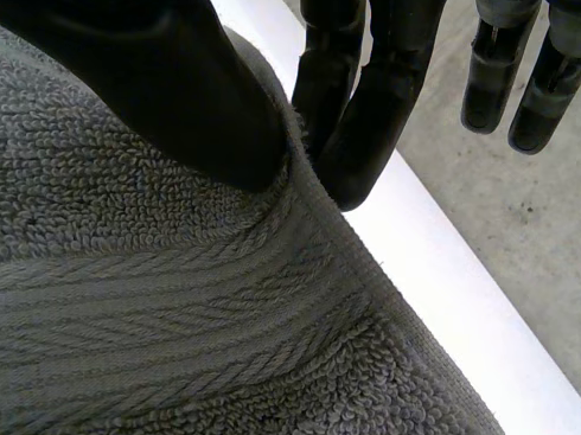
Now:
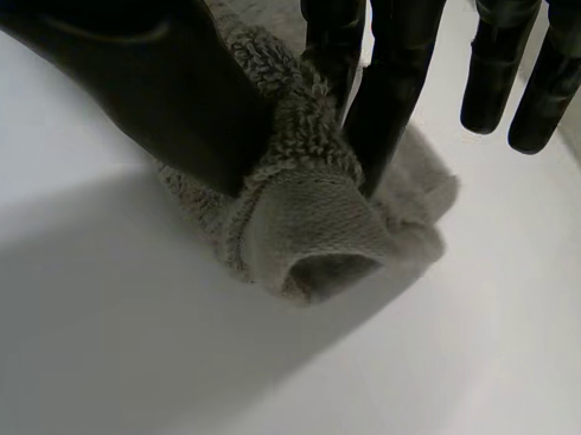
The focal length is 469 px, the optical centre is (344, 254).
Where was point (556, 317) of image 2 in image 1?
out of view
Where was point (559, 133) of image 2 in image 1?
out of view
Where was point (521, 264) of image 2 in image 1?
out of view
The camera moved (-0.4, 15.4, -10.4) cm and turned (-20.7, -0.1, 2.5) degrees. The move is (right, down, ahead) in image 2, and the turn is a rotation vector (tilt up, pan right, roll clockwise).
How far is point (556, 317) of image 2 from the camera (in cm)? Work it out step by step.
In image 1: out of view, so can't triangulate
Depth by eye ≈ 38.2 cm
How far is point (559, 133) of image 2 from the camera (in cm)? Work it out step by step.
In image 1: out of view, so can't triangulate
Depth by eye ≈ 59.9 cm
